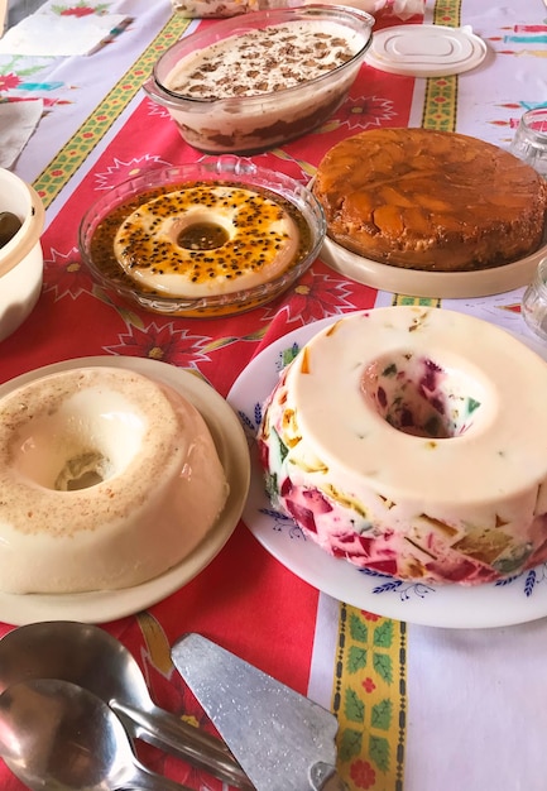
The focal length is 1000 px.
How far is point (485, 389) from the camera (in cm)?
80.4
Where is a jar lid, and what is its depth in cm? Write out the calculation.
Location: (426, 51)
Opposite edges: (366, 53), (486, 49)
Size in the image = √((486 - 366)² + (53 - 49)²) = 120 px
Physical size ≈ 16.3 cm
Distance = focal length · physical size / size in the image = 1000 · 16.3 / 120 = 135.8 cm
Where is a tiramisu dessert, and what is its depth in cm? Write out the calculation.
Location: (263, 77)
Opposite edges: (169, 110), (369, 39)
Size in the image = √((369 - 169)² + (110 - 39)²) = 212 px
Physical size ≈ 25.7 cm
Distance = focal length · physical size / size in the image = 1000 · 25.7 / 212 = 121.2 cm
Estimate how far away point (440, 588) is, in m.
0.78
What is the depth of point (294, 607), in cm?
79.1
